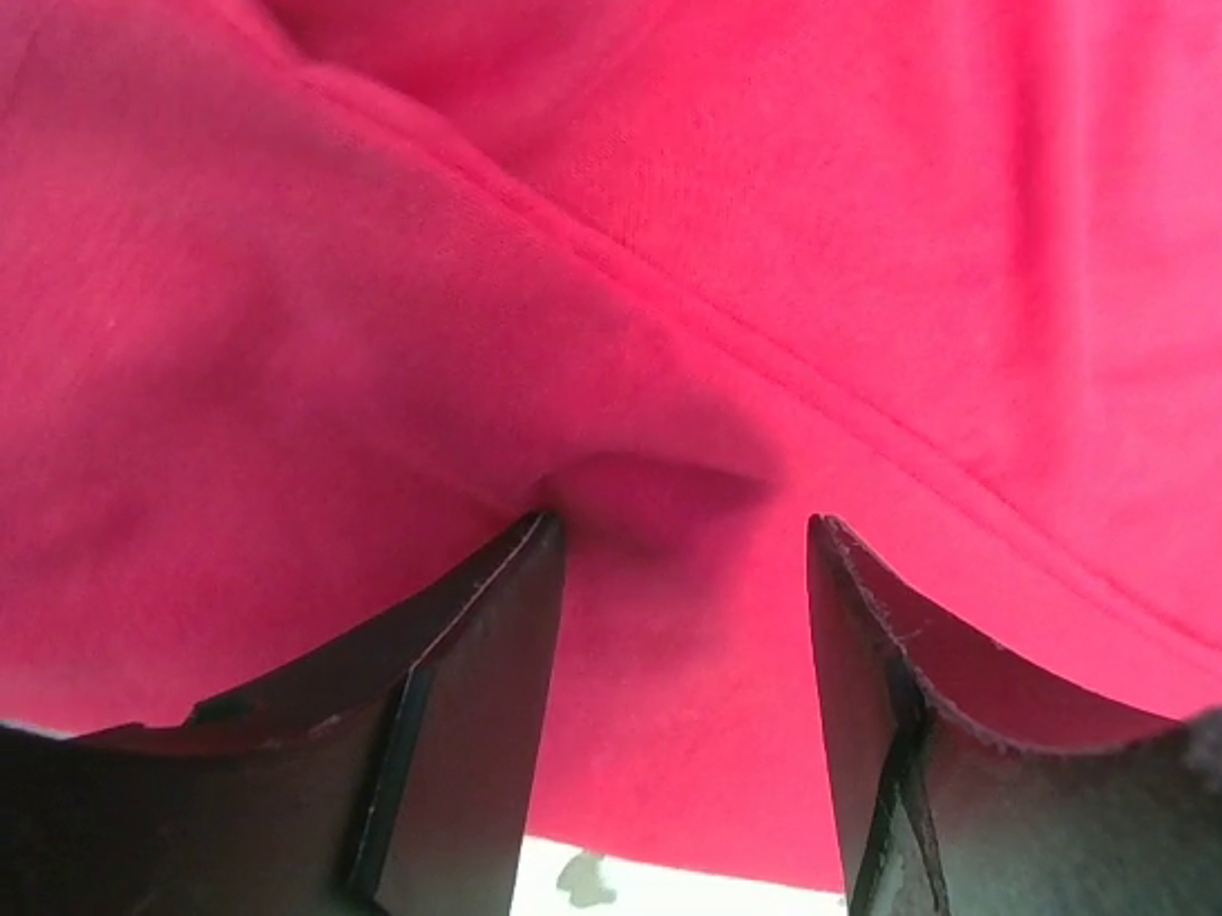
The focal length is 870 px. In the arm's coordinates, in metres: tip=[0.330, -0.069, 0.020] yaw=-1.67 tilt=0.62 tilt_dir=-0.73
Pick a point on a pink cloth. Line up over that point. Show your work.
Pink cloth: at (738, 179)
Going straight down, the gripper lands at: (666, 511)
Offset right in the picture: about 0.013 m
Offset up in the picture: about 0.057 m
Picture right, in the arm's axes = (cos(yaw), sin(yaw)) = (cos(-1.67), sin(-1.67)) = (-0.099, -0.995)
Picture up, in the arm's axes = (-sin(yaw), cos(yaw)) = (0.995, -0.099)
Move = offset right * picture right + offset up * picture up = 0.013 * (-0.099, -0.995) + 0.057 * (0.995, -0.099) = (0.055, -0.019) m
Goal = tip + move = (0.330, -0.069) + (0.055, -0.019) = (0.385, -0.088) m
Distance to move = sqrt(0.055^2 + (-0.019)^2) = 0.058 m
Already lined up (within 0.02 m)? 0.058 >= 0.02, so no
